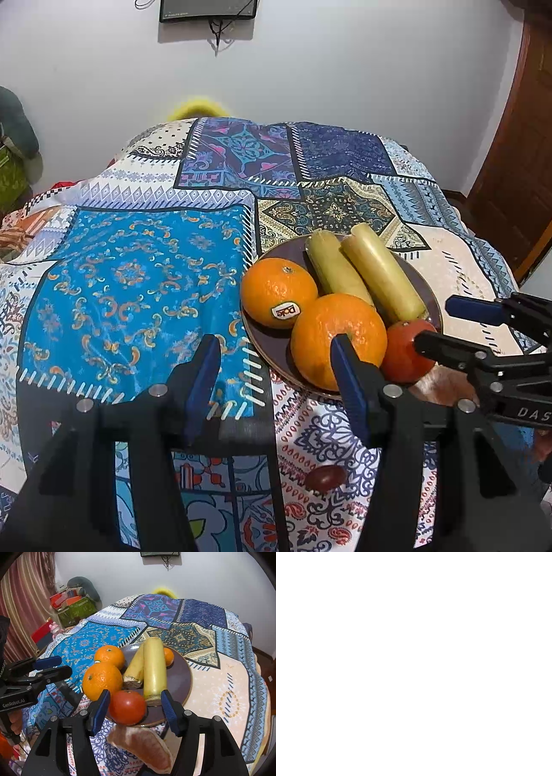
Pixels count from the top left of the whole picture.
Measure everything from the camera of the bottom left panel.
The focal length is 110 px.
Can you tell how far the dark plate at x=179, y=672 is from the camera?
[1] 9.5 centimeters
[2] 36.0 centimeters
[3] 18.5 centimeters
3
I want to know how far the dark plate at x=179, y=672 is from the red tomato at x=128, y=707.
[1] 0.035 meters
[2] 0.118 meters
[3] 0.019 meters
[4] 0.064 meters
2
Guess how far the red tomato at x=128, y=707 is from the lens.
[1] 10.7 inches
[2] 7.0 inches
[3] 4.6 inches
3
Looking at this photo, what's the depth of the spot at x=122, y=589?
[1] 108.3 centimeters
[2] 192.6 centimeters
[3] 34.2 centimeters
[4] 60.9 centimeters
1
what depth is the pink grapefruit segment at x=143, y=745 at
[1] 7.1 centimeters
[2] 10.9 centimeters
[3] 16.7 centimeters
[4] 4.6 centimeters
2
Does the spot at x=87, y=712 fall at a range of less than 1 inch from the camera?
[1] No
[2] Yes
1
